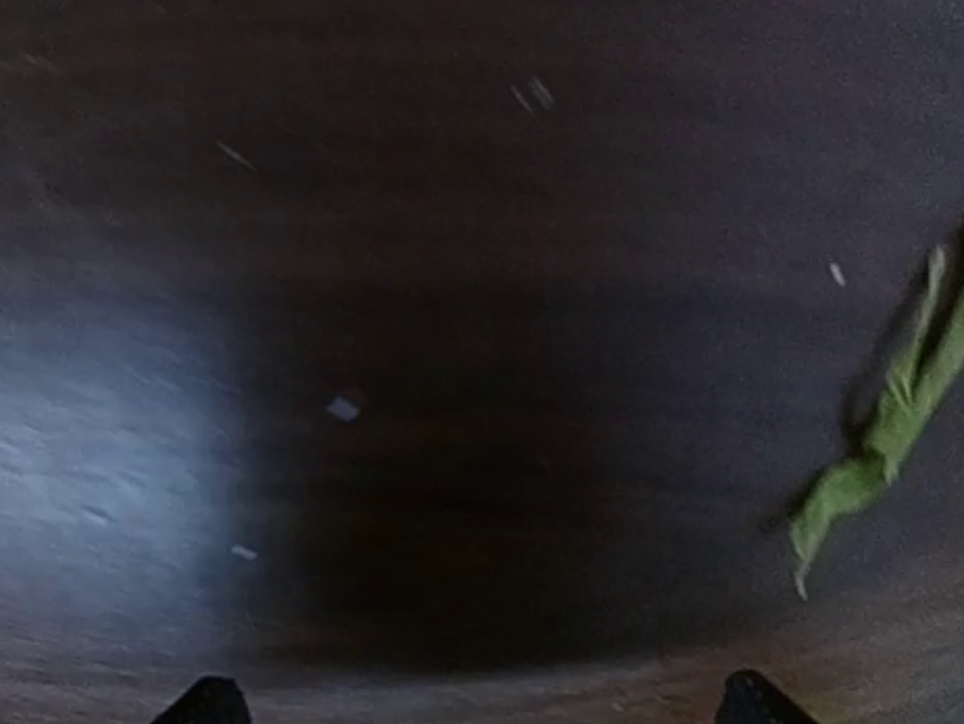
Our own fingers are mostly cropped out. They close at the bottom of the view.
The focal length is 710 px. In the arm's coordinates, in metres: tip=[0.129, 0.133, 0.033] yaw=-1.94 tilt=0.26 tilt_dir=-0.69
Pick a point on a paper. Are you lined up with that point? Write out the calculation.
Paper: at (923, 376)
Spot straight below the gripper: (464, 618)
Gap right in the picture ≈ 0.093 m
Gap up in the picture ≈ 0.040 m
Picture right, in the arm's axes = (cos(yaw), sin(yaw)) = (cos(-1.94), sin(-1.94)) = (-0.361, -0.933)
Picture up, in the arm's axes = (-sin(yaw), cos(yaw)) = (0.933, -0.361)
Move = gap right × picture right + gap up × picture up = 0.093 × (-0.361, -0.933) + 0.040 × (0.933, -0.361) = (0.004, -0.101) m
Goal = tip + move = (0.129, 0.133) + (0.004, -0.101) = (0.133, 0.032) m
Length of the move = √(0.004² + (-0.101)²) = 0.101 m
Lined up (within 0.02 m)? 0.101 ≥ 0.02, so no
